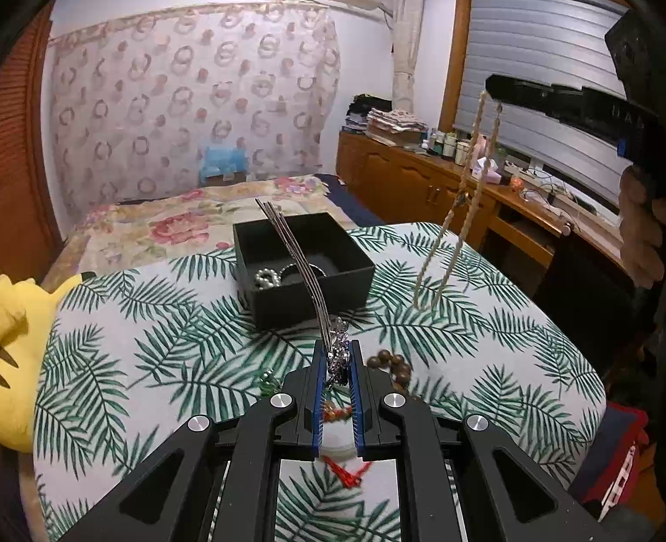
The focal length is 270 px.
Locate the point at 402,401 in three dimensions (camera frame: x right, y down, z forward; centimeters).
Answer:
(2.2, 4.1, 7.6)

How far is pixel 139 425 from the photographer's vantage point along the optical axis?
152mm

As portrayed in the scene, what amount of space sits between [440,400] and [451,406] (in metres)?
0.012

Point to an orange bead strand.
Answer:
[338, 413]

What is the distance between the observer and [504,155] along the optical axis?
1.246 metres

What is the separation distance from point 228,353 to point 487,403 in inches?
10.18

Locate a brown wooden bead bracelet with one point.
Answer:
[392, 365]

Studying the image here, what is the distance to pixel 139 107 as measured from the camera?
4.030 feet

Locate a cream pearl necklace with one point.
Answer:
(465, 229)

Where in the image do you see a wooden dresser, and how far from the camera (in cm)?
[425, 181], 145.4 cm

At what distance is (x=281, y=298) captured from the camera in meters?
0.240

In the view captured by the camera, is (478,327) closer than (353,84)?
Yes

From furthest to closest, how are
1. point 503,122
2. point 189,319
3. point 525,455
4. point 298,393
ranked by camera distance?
point 503,122 > point 189,319 > point 298,393 > point 525,455

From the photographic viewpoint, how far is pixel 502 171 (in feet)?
4.212

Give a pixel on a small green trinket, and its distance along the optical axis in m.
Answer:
[268, 382], 0.212 m

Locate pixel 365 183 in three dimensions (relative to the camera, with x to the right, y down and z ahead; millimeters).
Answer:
(244, -674, 1982)

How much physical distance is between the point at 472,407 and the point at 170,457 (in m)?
0.250

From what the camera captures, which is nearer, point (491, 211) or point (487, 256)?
point (491, 211)

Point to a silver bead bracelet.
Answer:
(268, 279)

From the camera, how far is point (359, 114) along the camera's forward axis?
1904 millimetres

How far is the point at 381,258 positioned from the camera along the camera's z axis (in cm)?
39.0

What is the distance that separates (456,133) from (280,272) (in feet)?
6.436

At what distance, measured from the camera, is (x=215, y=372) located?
0.212m
